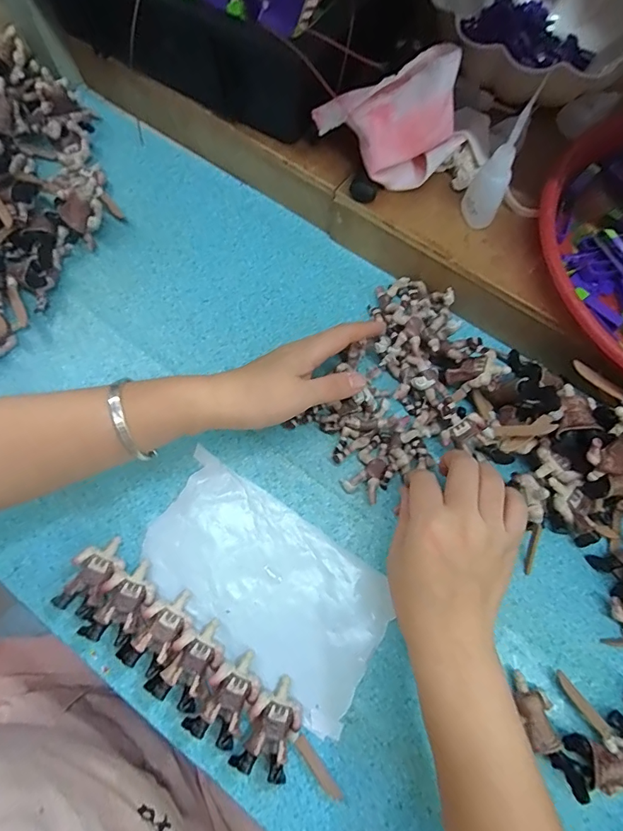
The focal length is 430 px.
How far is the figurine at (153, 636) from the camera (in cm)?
31.9
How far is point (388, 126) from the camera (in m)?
0.333
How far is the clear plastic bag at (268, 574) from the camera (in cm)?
34.0
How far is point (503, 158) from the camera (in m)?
0.327
